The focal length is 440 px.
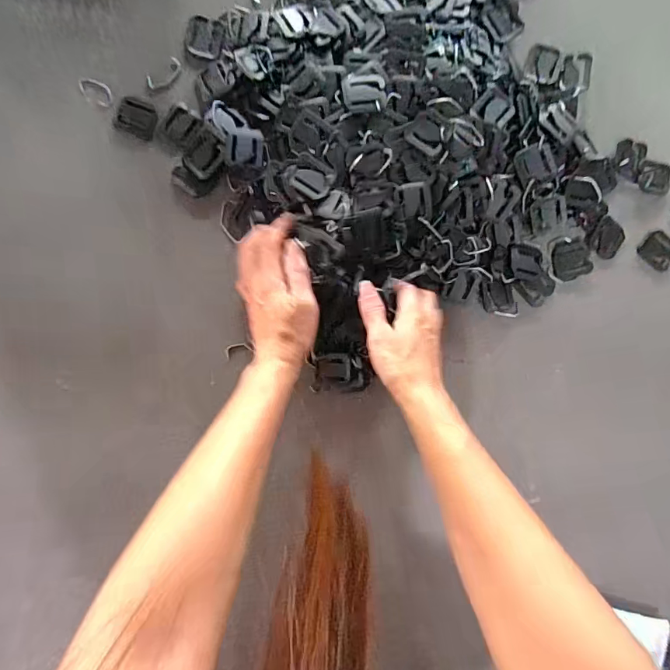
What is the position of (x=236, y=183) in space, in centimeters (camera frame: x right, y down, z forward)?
(-9.6, -14.8, 42.7)

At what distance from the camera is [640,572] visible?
47.2 centimetres

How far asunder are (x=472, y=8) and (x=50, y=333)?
52.3 centimetres

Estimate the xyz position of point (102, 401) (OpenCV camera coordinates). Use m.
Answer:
(-0.232, 0.066, 0.438)

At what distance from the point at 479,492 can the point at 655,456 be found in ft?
0.972

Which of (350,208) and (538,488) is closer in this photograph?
(350,208)

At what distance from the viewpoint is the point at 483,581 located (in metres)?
0.270

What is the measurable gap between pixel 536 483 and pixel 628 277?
23.9 centimetres

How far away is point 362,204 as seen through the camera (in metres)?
0.410

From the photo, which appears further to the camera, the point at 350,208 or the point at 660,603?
the point at 660,603

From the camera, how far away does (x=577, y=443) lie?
45.3 cm

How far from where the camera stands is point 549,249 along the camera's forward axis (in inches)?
18.02

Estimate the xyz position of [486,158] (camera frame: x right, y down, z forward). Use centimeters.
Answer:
(14.4, -16.6, 41.4)

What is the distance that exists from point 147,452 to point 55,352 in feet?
0.432

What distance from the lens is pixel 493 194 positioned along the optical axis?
0.422 meters

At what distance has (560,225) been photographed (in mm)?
452

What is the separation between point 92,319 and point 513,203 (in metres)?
0.430

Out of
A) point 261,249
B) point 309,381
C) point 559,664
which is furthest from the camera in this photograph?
point 309,381

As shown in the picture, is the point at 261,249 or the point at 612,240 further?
the point at 612,240

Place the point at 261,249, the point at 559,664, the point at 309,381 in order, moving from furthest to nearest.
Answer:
the point at 309,381, the point at 261,249, the point at 559,664

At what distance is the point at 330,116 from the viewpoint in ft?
1.326

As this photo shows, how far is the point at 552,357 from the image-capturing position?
1.498 ft

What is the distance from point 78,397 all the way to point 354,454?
0.908 ft
